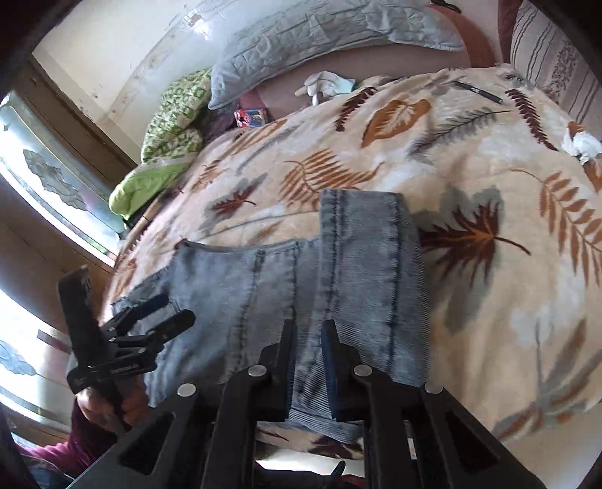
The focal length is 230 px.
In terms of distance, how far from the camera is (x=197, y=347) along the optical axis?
0.790 feet

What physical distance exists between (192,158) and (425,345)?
31.18 inches

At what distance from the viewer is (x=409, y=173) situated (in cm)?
20.6

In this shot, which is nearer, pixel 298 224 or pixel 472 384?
pixel 472 384

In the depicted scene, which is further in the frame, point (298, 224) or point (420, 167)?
point (298, 224)

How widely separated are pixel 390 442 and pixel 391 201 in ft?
0.556

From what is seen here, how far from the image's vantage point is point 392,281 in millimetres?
156

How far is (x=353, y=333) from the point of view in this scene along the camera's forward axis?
155mm

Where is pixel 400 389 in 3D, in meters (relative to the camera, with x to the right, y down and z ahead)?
(0.032, 0.042, 0.066)

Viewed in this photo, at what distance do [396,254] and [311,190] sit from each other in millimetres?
189

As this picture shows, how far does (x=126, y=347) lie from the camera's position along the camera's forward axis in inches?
6.41

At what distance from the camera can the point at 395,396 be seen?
63mm

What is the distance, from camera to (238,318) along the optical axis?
236 millimetres

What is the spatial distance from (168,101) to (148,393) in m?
0.934

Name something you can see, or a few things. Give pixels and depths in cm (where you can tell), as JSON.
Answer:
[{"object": "pants", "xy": [263, 286], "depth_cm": 23.9}, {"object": "white rag", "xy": [581, 145]}, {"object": "black pen", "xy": [477, 91]}]

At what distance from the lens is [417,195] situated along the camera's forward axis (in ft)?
0.641

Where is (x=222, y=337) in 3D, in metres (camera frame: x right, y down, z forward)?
(-0.090, 0.079, 0.233)

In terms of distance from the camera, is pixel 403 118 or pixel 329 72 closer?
pixel 403 118
